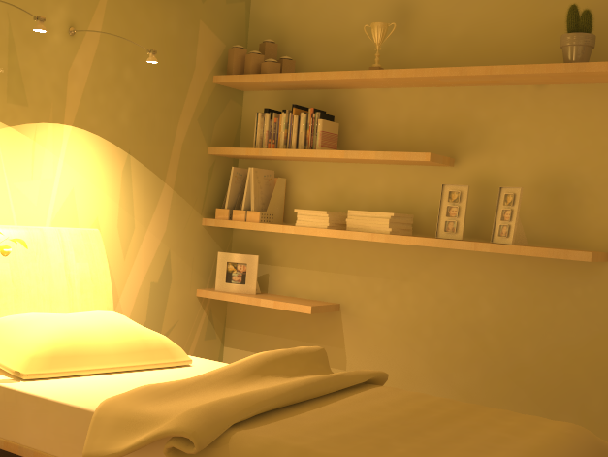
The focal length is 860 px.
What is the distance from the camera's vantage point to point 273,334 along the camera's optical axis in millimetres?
4886

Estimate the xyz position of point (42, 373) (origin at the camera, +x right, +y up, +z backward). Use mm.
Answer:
(-919, -508, -2965)

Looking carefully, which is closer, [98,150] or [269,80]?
[98,150]

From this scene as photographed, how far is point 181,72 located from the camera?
455cm

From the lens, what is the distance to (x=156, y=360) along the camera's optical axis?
3.36 m

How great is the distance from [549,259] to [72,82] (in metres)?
2.36

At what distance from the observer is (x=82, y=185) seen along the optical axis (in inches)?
157

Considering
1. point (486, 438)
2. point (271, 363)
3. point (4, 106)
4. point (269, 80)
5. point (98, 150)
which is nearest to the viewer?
point (486, 438)

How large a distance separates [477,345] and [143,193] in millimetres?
1829

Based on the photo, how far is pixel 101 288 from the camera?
154 inches

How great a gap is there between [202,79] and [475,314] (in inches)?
75.4

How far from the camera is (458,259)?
4.33 metres

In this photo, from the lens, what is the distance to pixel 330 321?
4.70m

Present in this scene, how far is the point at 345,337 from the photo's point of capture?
4.65 meters

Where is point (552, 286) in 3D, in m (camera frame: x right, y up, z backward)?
(1.15, -0.27, -4.09)

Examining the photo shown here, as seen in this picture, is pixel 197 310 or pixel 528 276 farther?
pixel 197 310

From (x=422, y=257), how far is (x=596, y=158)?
0.96 m

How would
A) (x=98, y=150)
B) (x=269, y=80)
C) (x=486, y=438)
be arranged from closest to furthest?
(x=486, y=438) < (x=98, y=150) < (x=269, y=80)

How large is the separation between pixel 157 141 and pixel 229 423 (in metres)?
2.35

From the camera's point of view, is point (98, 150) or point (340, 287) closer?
point (98, 150)

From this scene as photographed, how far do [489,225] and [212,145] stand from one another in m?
1.59

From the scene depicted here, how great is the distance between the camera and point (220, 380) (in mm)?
2927

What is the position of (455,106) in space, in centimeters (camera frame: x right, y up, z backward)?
(75, 61, -436)
